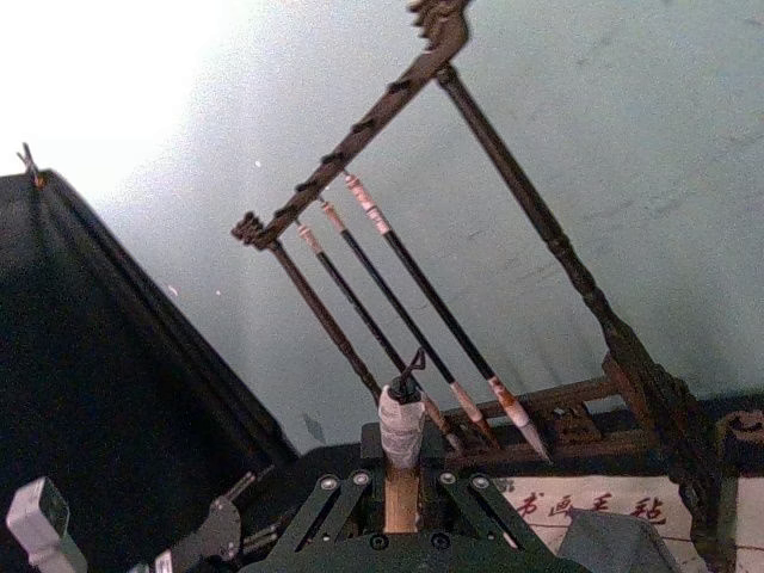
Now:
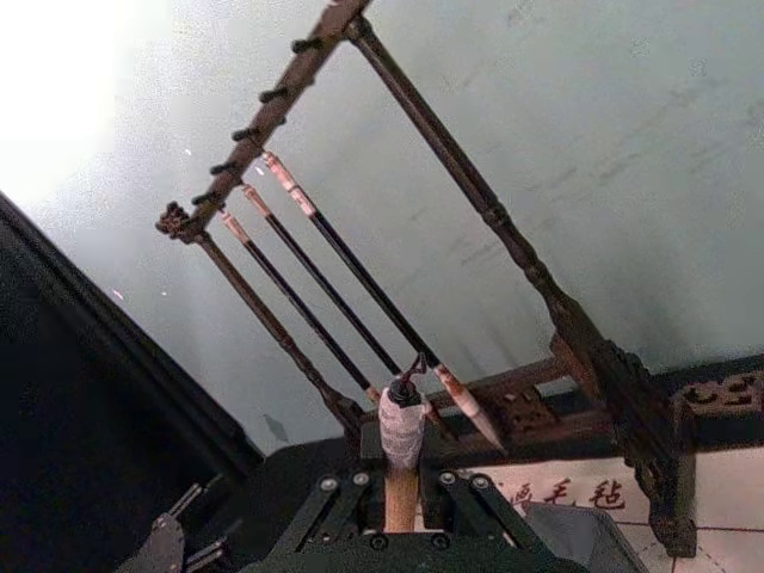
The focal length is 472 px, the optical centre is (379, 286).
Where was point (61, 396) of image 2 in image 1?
[119, 382]
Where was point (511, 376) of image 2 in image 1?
[561, 392]
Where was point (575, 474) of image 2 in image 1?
[618, 489]
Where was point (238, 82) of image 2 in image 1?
[314, 104]
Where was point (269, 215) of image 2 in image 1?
[344, 230]
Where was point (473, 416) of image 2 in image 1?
[522, 426]
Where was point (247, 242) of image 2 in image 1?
[320, 253]
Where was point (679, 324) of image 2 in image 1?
[727, 353]
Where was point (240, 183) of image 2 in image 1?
[318, 199]
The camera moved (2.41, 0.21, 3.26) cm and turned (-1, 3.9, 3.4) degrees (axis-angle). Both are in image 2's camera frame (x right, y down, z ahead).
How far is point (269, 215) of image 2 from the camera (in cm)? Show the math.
In image 1: (344, 230)
Lens distortion: small
Without the rotation = (344, 230) rotated by (1, -3.9, -3.4) degrees = (308, 224)
Shift in x = 308 - 269 = 39 px
Pixels from centre = 308 - 379 = -71 px
Depth = (focal length · move right - pixels from centre · move ahead) / shift = (472 · 2.41 - (-71) · 3.26) / 39 = (1137.52 - (-231.46)) / 39 = 1368.98 / 39 = 35.1 cm
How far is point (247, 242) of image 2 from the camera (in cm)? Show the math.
In image 1: (320, 253)
Lens distortion: small
Without the rotation = (320, 253) rotated by (1, -3.9, -3.4) degrees = (285, 249)
Shift in x = 285 - 247 = 38 px
Pixels from centre = 285 - 379 = -94 px
Depth = (focal length · move right - pixels from centre · move ahead) / shift = (472 · 2.41 - (-94) · 3.26) / 38 = (1137.52 - (-306.44)) / 38 = 1443.96 / 38 = 38.0 cm
